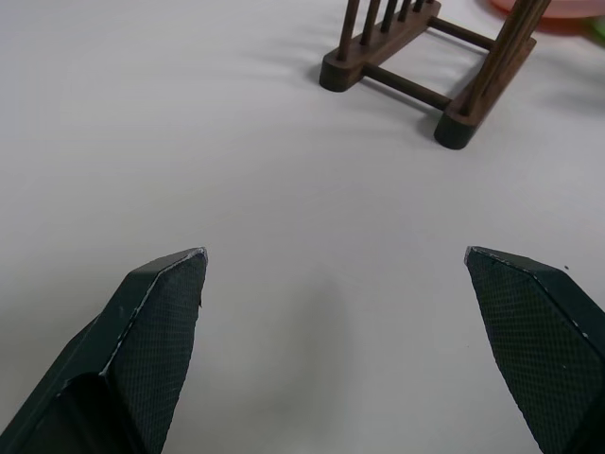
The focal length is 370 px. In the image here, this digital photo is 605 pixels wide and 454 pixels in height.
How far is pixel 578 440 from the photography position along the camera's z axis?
0.062 metres

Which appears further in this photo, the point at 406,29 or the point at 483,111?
the point at 406,29

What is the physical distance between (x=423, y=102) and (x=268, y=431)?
0.239 metres

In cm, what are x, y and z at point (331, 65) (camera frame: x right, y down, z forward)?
(2.0, -11.9, 27.0)

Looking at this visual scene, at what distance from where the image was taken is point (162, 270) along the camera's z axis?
0.249ft

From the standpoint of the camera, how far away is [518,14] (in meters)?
0.214

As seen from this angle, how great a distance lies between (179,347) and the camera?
0.080 m

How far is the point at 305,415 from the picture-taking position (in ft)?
0.427

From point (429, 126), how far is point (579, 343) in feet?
0.766

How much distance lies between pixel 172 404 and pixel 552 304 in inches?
3.00

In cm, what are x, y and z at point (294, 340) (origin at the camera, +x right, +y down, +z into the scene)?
(-0.4, 4.5, 14.9)

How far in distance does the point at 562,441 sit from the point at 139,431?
0.074 metres

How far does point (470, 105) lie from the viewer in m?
0.241

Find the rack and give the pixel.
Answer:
[416,70]

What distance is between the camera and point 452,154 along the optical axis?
0.252 m

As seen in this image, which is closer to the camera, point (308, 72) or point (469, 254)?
point (469, 254)

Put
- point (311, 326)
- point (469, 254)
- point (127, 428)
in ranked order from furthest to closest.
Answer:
point (311, 326)
point (469, 254)
point (127, 428)

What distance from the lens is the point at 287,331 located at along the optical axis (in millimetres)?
151
